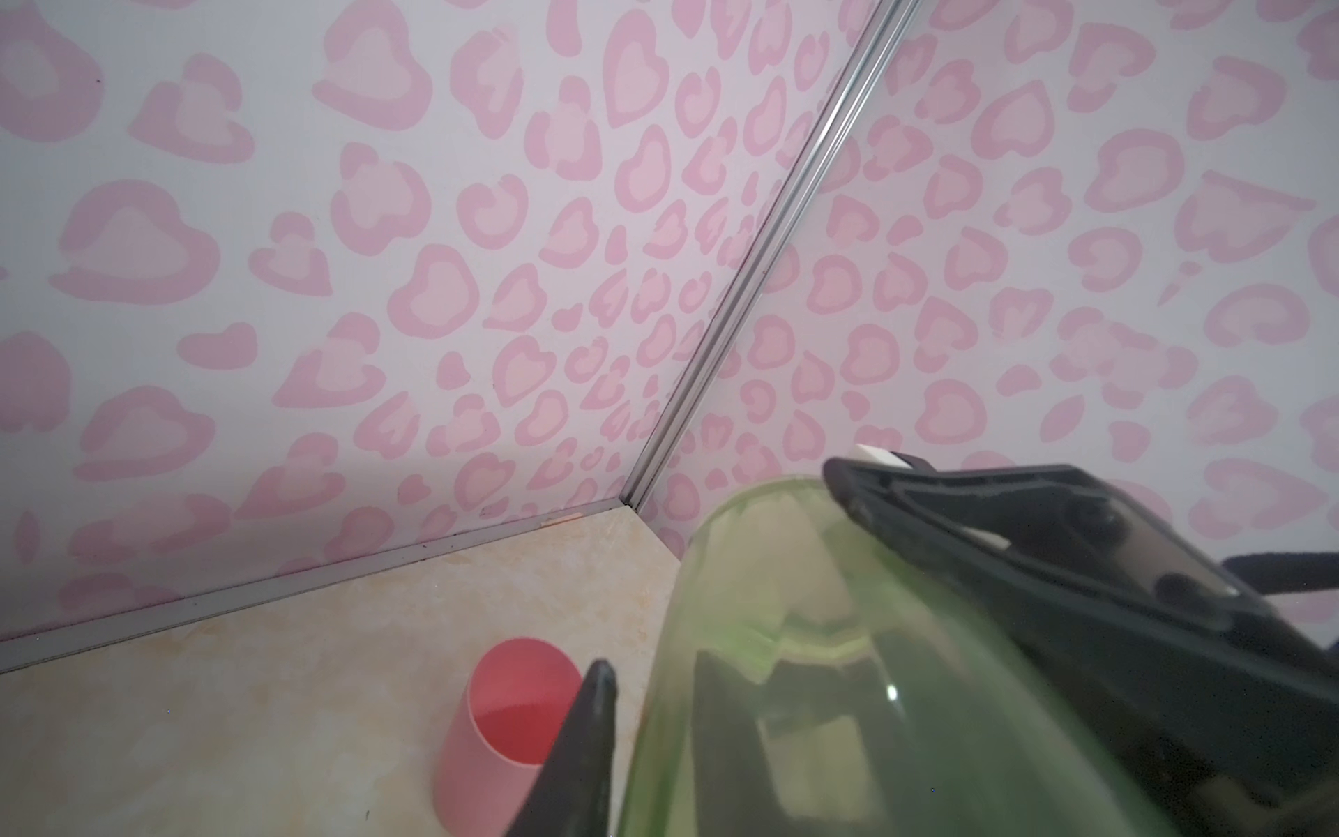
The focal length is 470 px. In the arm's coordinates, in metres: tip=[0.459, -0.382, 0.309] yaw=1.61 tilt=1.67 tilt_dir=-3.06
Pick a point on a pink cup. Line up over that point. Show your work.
Pink cup: pixel (523, 687)
Spot straight below the gripper: (638, 702)
Offset right in the image ≈ 0.015 m, ignoring height (the point only appears left of the landing spot because of the viewpoint)
Offset up in the image ≈ 0.183 m
Image right, in the arm's axes = (cos(yaw), sin(yaw)) = (cos(1.61), sin(1.61)) = (-0.039, 0.999)
Image up, in the arm's axes = (-sin(yaw), cos(yaw)) = (-0.999, -0.039)
Move = offset right * image right + offset up * image up = 0.015 * (-0.039, 0.999) + 0.183 * (-0.999, -0.039) = (-0.183, 0.008) m
Goal = tip + move = (0.459, -0.382) + (-0.183, 0.008) = (0.276, -0.374) m
Length of the move = sqrt((-0.183)^2 + 0.008^2) = 0.183 m
Already lined up (within 0.02 m)? 0.183 >= 0.02, so no
